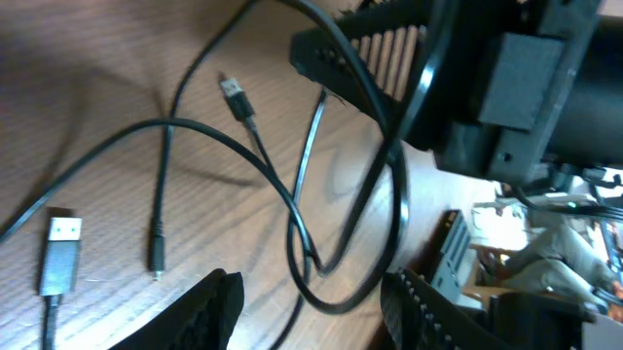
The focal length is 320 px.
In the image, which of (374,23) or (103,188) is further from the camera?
(103,188)

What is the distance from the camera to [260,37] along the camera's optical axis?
28.2 cm

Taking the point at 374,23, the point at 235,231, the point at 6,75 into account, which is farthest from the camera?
the point at 235,231

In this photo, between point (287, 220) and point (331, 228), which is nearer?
point (287, 220)

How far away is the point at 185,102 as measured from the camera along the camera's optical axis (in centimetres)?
22.7

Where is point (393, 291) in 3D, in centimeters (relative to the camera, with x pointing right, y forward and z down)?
(2.4, 9.5, 3.5)

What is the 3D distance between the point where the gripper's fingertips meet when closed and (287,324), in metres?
0.20

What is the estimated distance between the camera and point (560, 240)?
1.65 metres

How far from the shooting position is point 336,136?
33.9cm

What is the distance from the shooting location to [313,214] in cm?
30.3

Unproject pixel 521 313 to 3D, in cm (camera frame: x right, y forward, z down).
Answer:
(19.1, 28.9, 12.8)

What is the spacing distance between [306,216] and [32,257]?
0.19 meters

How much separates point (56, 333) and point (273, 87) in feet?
0.74

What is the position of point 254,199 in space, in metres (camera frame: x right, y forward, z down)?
(-0.048, 0.258, 0.020)

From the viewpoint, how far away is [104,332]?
0.18 meters

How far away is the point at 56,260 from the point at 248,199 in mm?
125

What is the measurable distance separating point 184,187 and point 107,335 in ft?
0.32

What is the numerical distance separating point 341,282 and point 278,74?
212mm

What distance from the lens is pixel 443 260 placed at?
0.42 metres

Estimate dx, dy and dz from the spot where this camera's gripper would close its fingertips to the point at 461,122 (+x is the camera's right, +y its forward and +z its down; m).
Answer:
(0.050, 0.010, -0.052)

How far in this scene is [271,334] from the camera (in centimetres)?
25.4

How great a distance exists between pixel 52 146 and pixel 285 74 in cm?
19.0

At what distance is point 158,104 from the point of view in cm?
21.4

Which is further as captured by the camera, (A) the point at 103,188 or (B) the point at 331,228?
(B) the point at 331,228

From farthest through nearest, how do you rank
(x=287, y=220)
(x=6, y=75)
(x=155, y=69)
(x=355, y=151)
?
(x=355, y=151) > (x=287, y=220) > (x=155, y=69) > (x=6, y=75)

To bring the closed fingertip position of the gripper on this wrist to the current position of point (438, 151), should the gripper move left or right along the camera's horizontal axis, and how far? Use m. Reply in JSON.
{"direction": "right", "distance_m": 0.046}

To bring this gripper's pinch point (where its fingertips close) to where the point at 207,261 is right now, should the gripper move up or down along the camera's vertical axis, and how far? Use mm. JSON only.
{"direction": "down", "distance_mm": 27}
